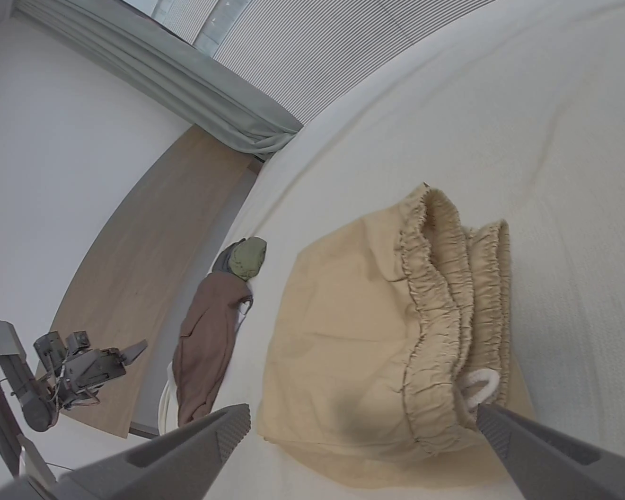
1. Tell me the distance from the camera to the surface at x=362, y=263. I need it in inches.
8.9
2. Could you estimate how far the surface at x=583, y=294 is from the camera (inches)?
3.4
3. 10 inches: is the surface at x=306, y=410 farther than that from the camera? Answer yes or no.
no
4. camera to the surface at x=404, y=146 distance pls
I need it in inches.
13.3
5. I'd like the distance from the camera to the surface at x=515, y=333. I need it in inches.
4.3
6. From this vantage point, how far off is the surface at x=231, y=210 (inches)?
48.6
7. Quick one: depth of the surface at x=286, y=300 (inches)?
11.6
